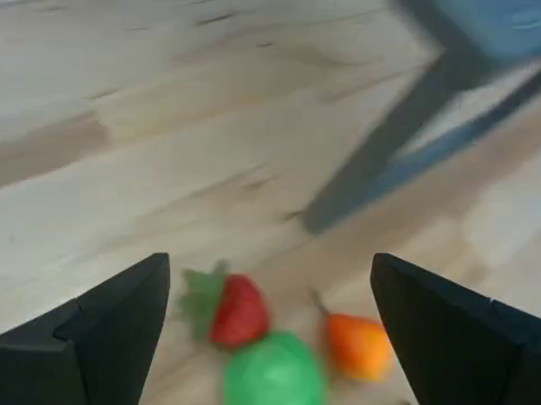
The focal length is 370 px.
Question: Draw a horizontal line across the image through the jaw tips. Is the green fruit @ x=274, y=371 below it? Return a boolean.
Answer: true

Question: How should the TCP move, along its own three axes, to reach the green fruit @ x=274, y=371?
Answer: right: 0.3 cm, down: 6.5 cm, forward: 2.6 cm

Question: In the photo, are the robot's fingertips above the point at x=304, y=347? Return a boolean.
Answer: true

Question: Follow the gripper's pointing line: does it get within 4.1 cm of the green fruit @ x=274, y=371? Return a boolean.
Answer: false

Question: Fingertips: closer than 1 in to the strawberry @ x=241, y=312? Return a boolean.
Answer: false

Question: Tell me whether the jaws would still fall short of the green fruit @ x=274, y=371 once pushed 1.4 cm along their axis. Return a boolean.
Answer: true

